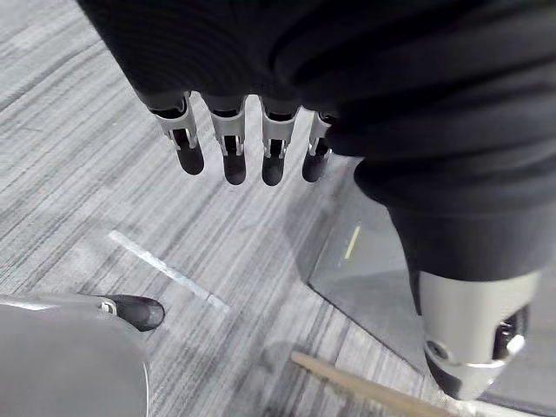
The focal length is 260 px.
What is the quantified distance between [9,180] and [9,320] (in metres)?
0.521

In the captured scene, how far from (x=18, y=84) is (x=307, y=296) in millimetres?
815

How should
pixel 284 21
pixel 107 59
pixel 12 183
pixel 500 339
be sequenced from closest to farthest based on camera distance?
pixel 284 21 → pixel 500 339 → pixel 12 183 → pixel 107 59

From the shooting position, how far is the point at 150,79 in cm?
7.8

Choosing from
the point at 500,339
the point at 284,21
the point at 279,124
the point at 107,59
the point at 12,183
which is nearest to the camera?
the point at 284,21

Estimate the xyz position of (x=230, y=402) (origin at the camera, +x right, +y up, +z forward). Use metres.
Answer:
(-0.115, -0.400, 0.564)

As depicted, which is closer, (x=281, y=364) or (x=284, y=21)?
(x=284, y=21)

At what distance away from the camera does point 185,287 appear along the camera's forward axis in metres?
0.586

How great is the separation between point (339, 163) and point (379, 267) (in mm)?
432

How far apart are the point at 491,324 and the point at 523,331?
19 mm

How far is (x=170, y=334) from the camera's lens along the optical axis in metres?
0.549

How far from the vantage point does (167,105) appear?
0.317ft

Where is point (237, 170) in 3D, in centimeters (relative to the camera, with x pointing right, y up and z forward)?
(-3.0, 3.0, 16.9)

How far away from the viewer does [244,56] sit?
65 mm

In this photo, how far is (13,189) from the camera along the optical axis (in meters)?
0.505

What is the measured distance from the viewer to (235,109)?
0.112 meters

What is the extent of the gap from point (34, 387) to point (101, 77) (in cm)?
70.0

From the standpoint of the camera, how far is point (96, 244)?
53.9 cm

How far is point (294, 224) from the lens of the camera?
744 millimetres

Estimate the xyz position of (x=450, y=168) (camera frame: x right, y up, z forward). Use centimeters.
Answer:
(3.6, 1.0, 5.6)

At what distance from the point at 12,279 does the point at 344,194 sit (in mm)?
805

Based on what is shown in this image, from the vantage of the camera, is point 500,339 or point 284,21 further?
point 500,339

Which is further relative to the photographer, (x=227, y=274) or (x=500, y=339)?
(x=227, y=274)
